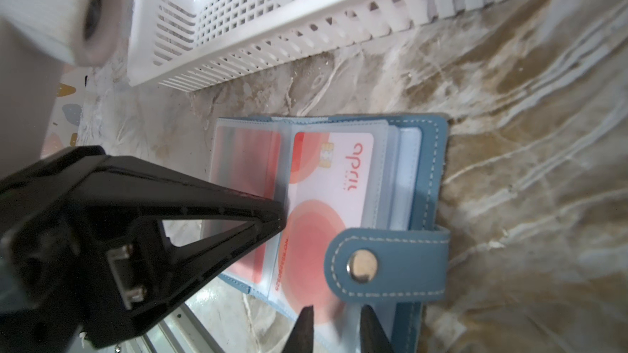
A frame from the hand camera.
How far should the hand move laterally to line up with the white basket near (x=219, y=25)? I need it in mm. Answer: From here, 91 mm left.
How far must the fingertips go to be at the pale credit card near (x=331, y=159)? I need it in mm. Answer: I estimate 63 mm.
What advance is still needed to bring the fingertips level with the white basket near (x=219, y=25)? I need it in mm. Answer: Close to 165 mm.
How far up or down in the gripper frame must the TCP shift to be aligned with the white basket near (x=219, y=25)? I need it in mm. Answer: That's 107 mm up, gripper frame.
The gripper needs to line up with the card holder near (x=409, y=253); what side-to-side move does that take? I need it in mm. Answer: Something like 26 mm right.
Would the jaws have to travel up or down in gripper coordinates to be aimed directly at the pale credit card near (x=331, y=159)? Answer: Go up.
